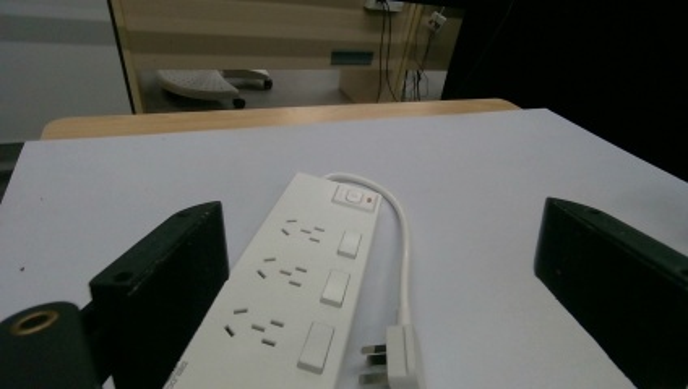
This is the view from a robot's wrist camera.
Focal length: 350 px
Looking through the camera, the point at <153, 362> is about 0.07 metres away.
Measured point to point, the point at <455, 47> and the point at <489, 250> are 1.45 metres apart.
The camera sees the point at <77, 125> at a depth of 0.42 metres.
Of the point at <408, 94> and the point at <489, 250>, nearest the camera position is the point at <489, 250>.
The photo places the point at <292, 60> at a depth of 1.48 metres.
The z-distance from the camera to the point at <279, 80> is 2.15 metres.
